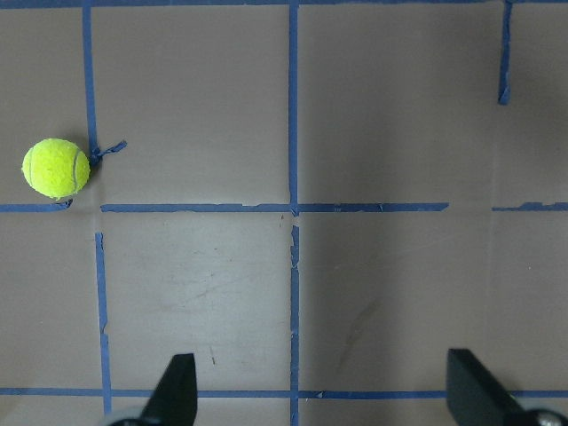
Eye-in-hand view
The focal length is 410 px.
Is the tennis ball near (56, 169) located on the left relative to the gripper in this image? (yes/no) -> Yes
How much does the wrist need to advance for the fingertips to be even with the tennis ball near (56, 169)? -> 11.4 inches
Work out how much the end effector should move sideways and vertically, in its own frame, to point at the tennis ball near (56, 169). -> 10.3 inches to the left, 2.9 inches up
